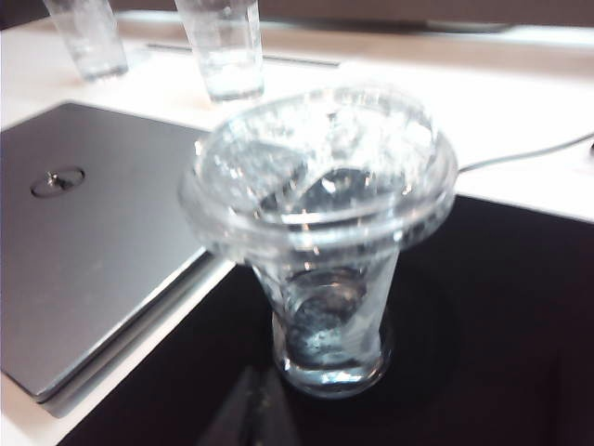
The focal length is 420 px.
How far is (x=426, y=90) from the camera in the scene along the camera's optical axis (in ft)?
1.451

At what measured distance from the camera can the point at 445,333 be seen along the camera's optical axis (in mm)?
204

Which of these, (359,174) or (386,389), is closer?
(359,174)

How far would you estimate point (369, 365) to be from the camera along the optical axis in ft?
0.571

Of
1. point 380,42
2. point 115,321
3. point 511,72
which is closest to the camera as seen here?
point 115,321

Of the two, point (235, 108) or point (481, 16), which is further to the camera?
point (481, 16)

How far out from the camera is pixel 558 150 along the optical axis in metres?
0.327

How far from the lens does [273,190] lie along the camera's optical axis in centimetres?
12.5

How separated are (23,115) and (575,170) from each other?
0.584 metres

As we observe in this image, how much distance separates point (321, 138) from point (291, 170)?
19 millimetres

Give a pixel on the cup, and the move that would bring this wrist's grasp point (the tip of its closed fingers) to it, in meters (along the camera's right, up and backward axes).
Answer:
(320,213), offset (0.014, 0.039, -0.019)

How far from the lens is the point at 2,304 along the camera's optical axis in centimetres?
23.3

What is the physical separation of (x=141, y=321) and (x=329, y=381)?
10.9 cm

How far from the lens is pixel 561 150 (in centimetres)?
32.6

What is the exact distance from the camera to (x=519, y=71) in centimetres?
45.6

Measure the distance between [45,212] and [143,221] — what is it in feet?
0.260

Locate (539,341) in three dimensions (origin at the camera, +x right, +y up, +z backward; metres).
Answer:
(0.110, -0.055, -0.196)

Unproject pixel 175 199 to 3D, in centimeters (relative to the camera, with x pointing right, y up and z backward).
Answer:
(-8.9, 1.6, -29.7)
